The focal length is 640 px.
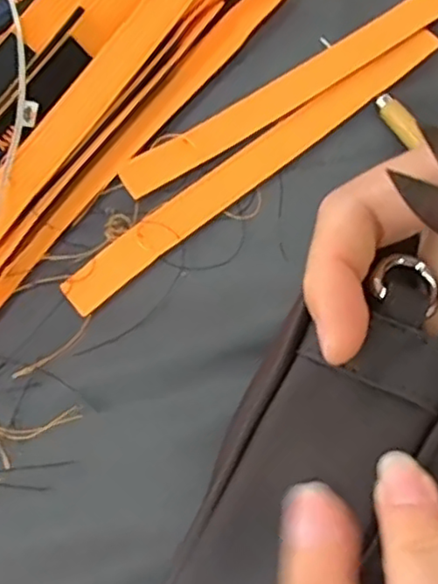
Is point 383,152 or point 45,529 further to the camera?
point 383,152

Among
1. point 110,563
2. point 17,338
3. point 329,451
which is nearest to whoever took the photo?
point 329,451

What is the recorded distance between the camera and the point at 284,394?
17.7 cm

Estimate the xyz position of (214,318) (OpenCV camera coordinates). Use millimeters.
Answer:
(-2, 13, 307)

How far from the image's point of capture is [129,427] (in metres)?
0.295

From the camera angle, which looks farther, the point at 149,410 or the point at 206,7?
the point at 206,7

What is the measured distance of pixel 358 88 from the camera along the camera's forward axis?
0.326 m

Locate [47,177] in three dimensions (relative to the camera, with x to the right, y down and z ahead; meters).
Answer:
(-0.082, -0.055, 0.320)

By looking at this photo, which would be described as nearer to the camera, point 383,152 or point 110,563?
point 110,563

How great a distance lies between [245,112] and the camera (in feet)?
1.085

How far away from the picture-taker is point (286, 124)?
327 mm

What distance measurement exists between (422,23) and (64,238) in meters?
0.212

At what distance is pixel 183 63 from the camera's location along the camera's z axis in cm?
34.2

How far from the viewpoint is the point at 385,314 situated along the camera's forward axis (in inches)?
6.89

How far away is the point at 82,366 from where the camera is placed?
0.306 meters

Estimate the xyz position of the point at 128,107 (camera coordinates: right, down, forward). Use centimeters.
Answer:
(-4.6, -9.4, 33.5)

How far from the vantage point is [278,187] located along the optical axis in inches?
12.77

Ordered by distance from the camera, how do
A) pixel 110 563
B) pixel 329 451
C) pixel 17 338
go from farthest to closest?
1. pixel 17 338
2. pixel 110 563
3. pixel 329 451

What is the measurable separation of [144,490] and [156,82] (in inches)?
7.98

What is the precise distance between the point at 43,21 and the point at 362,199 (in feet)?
0.726

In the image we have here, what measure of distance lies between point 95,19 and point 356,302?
233 mm

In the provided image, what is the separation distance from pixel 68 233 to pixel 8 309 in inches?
1.84
